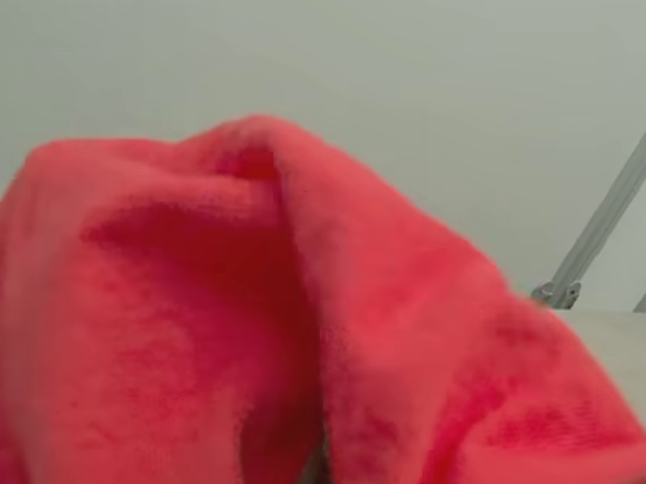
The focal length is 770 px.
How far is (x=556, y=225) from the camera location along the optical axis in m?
1.048

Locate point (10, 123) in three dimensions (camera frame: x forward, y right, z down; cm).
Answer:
(60.1, -23.1, -8.5)

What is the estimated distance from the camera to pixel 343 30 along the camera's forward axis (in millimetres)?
705

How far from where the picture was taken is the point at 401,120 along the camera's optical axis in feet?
2.613

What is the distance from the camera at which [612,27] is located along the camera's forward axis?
88.4 cm

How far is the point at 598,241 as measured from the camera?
1.116 metres

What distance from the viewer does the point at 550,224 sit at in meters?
1.040

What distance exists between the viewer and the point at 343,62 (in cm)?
72.3

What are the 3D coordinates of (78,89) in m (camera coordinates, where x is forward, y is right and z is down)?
(0.613, -0.183, -0.113)

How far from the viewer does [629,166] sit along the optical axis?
1.051 metres

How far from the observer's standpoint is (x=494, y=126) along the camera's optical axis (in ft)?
2.861

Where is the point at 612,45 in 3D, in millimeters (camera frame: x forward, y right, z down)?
(899, 337, -228)
